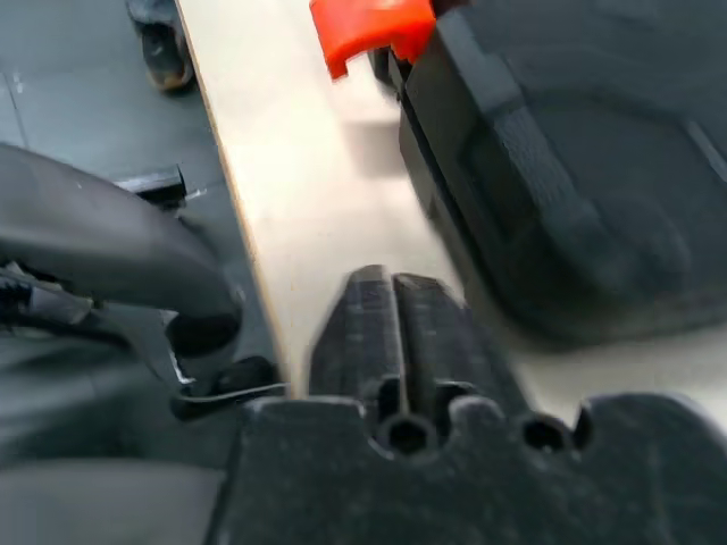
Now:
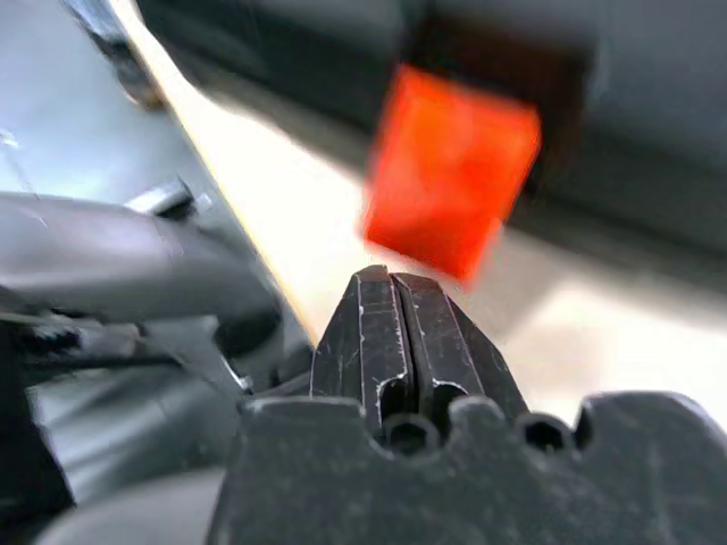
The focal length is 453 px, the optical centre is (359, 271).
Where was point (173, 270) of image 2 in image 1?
[150, 254]
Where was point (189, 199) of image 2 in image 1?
[182, 191]
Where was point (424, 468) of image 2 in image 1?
on the gripper
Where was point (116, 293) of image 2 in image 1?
[89, 261]
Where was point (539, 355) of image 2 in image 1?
hidden
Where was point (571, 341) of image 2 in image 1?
hidden
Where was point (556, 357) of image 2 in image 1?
hidden
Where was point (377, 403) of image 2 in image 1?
on the gripper
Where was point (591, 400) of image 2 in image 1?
on the gripper
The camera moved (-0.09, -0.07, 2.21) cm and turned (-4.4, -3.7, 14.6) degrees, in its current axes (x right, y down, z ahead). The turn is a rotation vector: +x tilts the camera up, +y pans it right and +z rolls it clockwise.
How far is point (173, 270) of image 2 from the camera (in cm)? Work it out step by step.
Same point in image 1: (150, 254)
Lens distortion: small
Corrected for the turn = (150, 254) rotated by (4.4, 3.7, -14.6) degrees = (182, 269)
Shift in x = 182 - 173 = 9 px, too small to triangulate
Depth by eye ≈ 39.9 cm
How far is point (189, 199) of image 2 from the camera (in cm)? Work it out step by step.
Same point in image 1: (182, 191)
Lens distortion: small
Corrected for the turn = (182, 191) rotated by (4.4, 3.7, -14.6) degrees = (194, 201)
Shift in x = 194 - 189 = 5 px, too small to triangulate
Depth by eye ≈ 87.5 cm
